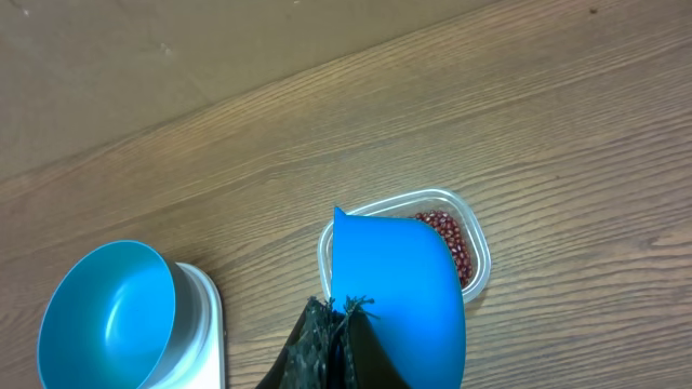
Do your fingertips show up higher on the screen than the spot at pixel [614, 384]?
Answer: yes
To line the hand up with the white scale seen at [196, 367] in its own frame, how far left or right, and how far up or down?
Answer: left 0.168 m and down 0.275 m
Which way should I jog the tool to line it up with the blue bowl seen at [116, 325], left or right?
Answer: left
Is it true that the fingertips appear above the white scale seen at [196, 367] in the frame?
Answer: yes
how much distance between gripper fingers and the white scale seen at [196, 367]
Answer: 0.382 m
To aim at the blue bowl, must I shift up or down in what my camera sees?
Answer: down
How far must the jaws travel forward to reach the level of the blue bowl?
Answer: 0.244 m
